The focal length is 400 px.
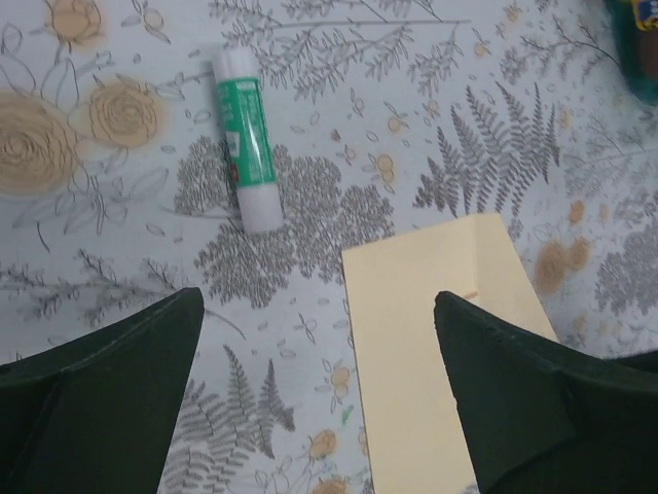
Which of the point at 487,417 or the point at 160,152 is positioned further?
the point at 160,152

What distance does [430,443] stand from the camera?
0.296 meters

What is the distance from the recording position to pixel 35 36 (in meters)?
0.155

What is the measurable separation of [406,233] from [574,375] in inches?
7.42

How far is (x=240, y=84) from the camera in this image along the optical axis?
176mm

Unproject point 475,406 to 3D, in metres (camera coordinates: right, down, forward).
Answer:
(0.042, 0.042, 0.109)

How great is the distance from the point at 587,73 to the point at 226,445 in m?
0.384

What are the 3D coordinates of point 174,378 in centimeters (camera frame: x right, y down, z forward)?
(-4.4, 3.8, 12.1)

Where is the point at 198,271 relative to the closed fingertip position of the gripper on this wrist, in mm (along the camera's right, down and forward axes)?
(-58, -8, 48)

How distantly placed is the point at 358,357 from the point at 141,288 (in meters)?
0.135

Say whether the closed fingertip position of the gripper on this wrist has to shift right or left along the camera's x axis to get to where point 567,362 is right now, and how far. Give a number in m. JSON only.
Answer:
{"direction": "right", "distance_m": 0.052}

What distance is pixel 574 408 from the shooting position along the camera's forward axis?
0.221 feet

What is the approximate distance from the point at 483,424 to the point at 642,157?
41.4 centimetres

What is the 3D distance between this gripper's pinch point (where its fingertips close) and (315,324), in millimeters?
88

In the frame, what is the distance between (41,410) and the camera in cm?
6.4

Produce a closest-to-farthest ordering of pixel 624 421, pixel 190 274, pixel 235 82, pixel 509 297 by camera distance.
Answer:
pixel 624 421
pixel 235 82
pixel 190 274
pixel 509 297

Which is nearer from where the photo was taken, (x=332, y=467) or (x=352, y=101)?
(x=352, y=101)

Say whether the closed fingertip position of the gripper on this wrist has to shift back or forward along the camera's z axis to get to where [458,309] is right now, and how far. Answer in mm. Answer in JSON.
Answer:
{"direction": "back", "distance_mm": 25}

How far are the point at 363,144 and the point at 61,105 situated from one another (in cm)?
14.8

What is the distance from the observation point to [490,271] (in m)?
0.302

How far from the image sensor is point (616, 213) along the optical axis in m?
0.378

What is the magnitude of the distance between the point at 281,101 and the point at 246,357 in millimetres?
135

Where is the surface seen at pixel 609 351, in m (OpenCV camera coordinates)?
(0.296, 0.103, 0.409)

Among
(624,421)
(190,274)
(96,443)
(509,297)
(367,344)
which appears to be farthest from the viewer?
(509,297)

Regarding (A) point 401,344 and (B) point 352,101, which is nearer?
(B) point 352,101

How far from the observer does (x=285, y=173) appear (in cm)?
21.2

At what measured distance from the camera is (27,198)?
16.0 cm
